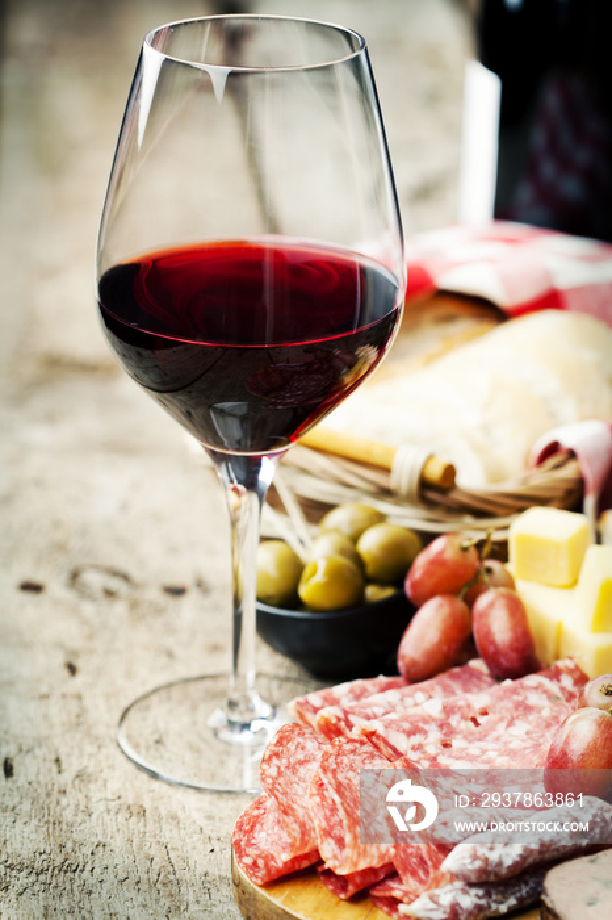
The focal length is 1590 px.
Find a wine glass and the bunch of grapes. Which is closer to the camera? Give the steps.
Wine glass: at (243, 304), depth: about 43.2 cm
Bunch of grapes: at (464, 613), depth: about 50.9 cm
Comparison: 43.2 < 50.9
Closer: wine glass
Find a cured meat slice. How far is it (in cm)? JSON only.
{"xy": [483, 724], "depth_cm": 46.8}
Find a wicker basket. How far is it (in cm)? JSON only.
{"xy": [428, 500], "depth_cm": 57.2}
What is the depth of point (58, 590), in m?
0.59
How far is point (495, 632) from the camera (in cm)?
49.5
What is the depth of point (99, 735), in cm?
51.3
